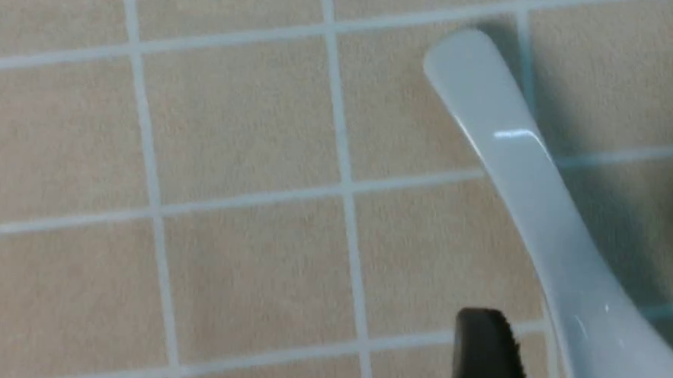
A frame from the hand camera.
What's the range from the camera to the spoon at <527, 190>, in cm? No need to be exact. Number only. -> 16
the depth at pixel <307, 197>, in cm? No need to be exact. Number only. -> 17
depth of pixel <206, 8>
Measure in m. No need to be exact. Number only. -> 0.16
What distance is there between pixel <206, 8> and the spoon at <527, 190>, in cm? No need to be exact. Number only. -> 9
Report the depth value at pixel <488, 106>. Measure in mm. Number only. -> 161
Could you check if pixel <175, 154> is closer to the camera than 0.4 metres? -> Yes
